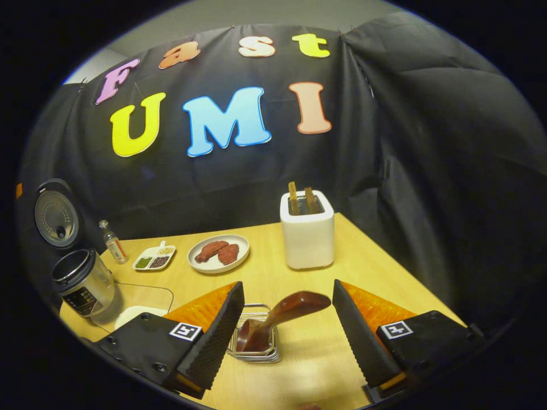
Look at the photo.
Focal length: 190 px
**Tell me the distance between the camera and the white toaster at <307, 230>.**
approx. 360 mm

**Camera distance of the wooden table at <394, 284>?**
approx. 288 mm

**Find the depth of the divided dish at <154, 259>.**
approx. 523 mm

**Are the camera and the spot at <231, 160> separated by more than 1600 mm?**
no

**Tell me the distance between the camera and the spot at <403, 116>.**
approx. 535 mm

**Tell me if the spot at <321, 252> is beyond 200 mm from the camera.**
yes

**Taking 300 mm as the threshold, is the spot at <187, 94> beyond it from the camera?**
yes

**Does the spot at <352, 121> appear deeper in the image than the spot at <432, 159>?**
yes

